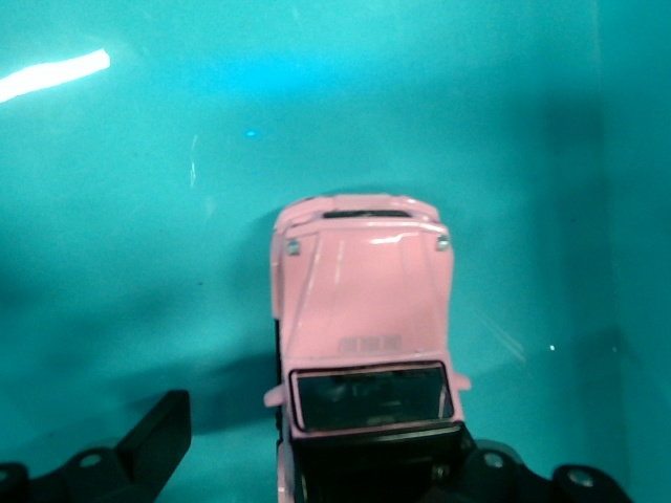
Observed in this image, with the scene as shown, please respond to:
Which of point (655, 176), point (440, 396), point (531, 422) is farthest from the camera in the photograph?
point (531, 422)

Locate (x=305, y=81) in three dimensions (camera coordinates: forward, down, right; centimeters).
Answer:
(12.2, -5.2, -1.0)

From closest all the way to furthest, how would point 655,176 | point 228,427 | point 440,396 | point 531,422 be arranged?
point 440,396 < point 655,176 < point 228,427 < point 531,422

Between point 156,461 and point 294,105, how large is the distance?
0.383 ft

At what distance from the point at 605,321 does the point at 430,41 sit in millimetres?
136

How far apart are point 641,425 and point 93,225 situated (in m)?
0.235

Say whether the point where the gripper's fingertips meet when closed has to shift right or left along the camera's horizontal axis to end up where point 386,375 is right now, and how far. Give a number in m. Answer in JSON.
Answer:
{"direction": "right", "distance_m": 0.024}

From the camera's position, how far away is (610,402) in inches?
7.39

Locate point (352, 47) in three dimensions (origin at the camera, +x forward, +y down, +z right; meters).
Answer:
(0.121, -0.062, 0.004)

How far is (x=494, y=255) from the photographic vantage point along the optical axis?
15.2 cm

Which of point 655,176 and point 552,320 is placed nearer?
point 655,176

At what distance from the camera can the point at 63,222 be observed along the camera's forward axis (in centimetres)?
12.4

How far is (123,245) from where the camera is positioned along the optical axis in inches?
5.08

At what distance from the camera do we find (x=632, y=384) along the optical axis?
17.7 centimetres

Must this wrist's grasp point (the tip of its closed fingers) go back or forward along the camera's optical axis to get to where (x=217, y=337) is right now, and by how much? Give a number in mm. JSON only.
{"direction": "back", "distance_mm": 19}

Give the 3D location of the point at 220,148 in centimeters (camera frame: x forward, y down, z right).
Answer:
(12.4, -3.2, -3.6)

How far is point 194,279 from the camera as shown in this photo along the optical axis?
13.6 cm

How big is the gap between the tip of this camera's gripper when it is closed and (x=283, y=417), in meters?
0.047

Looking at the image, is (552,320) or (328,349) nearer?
(328,349)

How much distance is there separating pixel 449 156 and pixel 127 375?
0.137 metres

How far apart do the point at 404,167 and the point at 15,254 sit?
12.6 cm

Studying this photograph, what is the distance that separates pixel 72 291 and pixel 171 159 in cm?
5.5

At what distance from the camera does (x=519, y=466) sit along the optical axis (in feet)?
0.338

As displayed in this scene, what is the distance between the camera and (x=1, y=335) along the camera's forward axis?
133mm

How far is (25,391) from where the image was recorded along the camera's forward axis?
0.141 m

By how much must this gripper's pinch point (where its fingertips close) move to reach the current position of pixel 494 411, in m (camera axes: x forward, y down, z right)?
(0.014, 0.010, 0.080)
